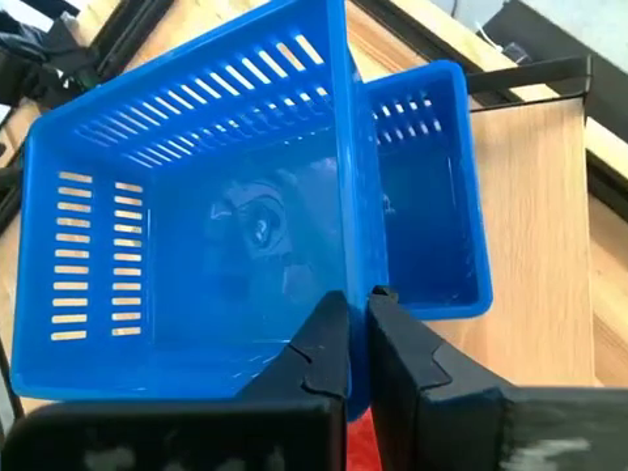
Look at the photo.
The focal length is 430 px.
<question>Under 5 in from the camera, point column 220, row 92?</question>
<answer>no</answer>
<question>between point column 463, row 433 and point column 575, row 336 which is further from camera</question>
<answer>point column 575, row 336</answer>
<question>Camera distance of point column 531, row 93? Use inches.</question>
<answer>9.5 in</answer>
<question>Relative to point column 563, row 250, how far back does point column 13, row 196 sit? Use inches.</question>
<answer>19.2 in</answer>
<question>How much distance separates the camera from point column 0, row 301? Use inches.</question>
<answer>27.2 in</answer>
<question>dist point column 220, row 92 to point column 0, row 301? Use inches.</question>
<answer>28.4 in</answer>
<question>Straight-line distance, point column 563, row 250 to point column 575, row 336? Use inches.</question>
<answer>1.7 in</answer>
<question>Between point column 13, row 196 and point column 531, row 93, how far is it? Use inches.</question>
<answer>30.7 in</answer>
